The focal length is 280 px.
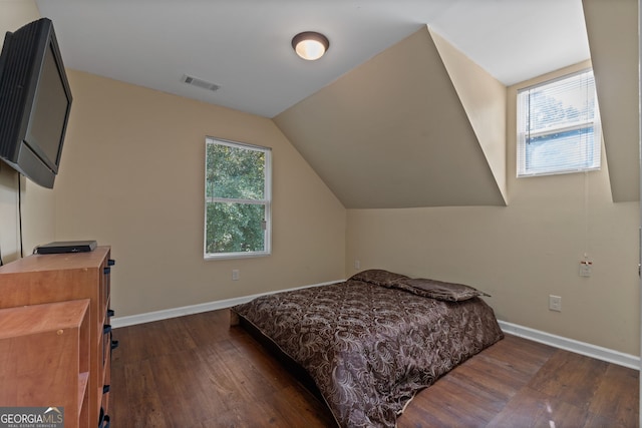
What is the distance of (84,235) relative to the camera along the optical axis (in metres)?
2.64

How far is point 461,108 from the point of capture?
7.82ft

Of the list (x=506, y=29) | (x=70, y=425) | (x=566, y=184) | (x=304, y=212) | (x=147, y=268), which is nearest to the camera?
(x=70, y=425)

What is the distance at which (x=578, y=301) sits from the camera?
7.85 feet

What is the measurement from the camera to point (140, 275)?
9.46 feet

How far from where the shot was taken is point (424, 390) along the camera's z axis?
185cm

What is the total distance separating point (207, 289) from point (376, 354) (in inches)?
89.5

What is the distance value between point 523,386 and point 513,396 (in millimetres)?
175

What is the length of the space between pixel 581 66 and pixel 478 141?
99 cm

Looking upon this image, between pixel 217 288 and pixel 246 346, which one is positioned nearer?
pixel 246 346

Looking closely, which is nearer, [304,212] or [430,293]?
[430,293]

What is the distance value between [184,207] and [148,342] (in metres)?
1.37

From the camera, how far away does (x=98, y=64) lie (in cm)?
249

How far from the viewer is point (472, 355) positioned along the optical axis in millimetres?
2293

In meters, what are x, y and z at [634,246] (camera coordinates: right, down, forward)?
(2.38, 0.24, 2.15)

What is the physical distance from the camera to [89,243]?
164 centimetres

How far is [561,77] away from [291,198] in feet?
10.2

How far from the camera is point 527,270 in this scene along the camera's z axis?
269cm

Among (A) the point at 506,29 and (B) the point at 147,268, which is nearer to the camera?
(A) the point at 506,29

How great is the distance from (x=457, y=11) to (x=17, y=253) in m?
2.92

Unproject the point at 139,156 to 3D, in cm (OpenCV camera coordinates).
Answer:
(-186, -59, 291)

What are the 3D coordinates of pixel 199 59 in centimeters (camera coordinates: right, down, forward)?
(-104, -132, 242)

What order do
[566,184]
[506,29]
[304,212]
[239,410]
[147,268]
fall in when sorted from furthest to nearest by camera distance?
[304,212] > [147,268] > [566,184] > [506,29] > [239,410]
